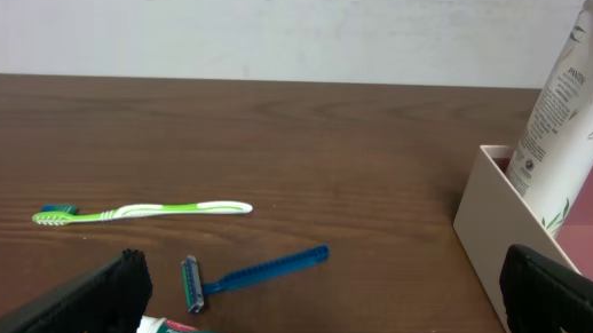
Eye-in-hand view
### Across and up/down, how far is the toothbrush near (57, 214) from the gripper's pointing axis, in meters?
The gripper should go 0.231 meters left and 0.137 meters down.

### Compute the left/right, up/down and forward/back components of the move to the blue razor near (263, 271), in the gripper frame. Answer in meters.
In the gripper's own frame, the offset from the fingertips to the blue razor near (263, 271) is 0.041 meters left, 0.154 meters down and 0.145 meters forward.

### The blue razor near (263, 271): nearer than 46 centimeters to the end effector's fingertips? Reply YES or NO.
YES.

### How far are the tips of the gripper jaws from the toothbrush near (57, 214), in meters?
My estimate: 0.331 meters.

